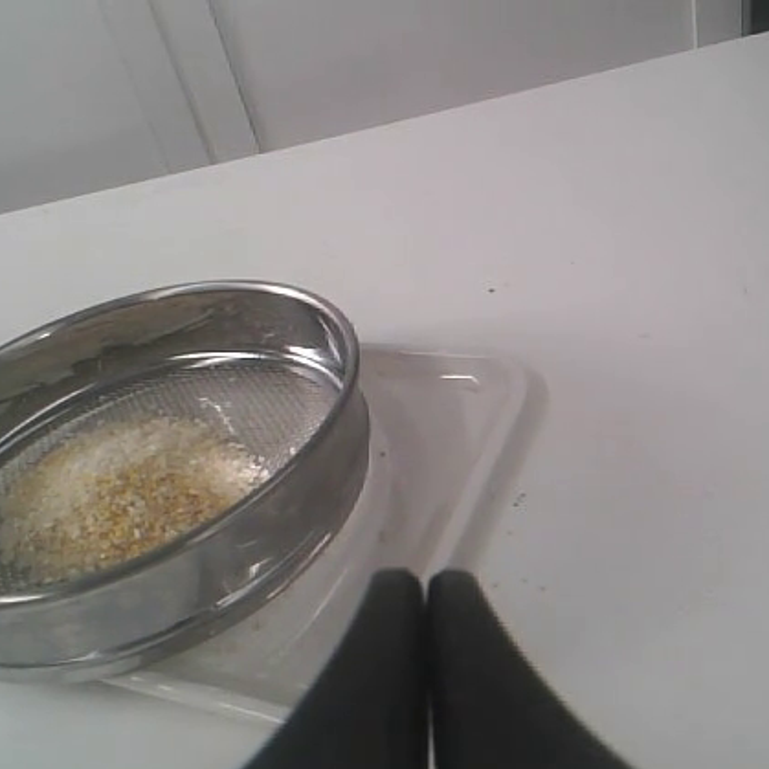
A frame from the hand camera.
<question>fingers to the white tray located at 465,413 how far
Use meters.</question>
<answer>0.294 m</answer>
<question>Distance between end-effector fingertips and the grains located at 118,494? Use meters.</question>
<answer>0.284 m</answer>
<question>Is the target, the sieve located at 189,569, left or right of where the fingers are?</question>
<answer>Left</answer>
